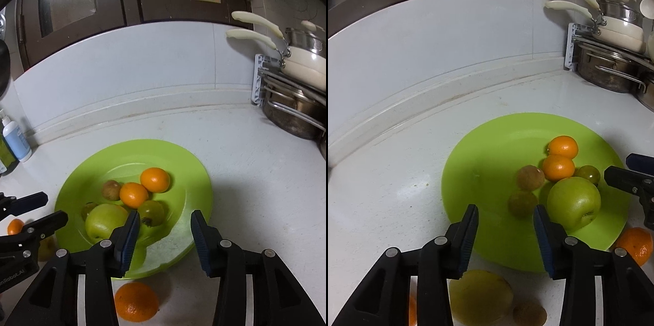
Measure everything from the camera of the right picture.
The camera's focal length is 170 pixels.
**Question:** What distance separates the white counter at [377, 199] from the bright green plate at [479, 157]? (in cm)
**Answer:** 15.8 centimetres

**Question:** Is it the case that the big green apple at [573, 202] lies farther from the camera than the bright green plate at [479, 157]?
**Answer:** no

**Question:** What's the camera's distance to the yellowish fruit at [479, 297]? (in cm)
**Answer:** 8.4 centimetres

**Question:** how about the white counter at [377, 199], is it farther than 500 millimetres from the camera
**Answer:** no

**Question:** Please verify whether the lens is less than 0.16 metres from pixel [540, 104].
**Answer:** no

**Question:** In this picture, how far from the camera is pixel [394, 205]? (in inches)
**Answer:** 7.5 inches

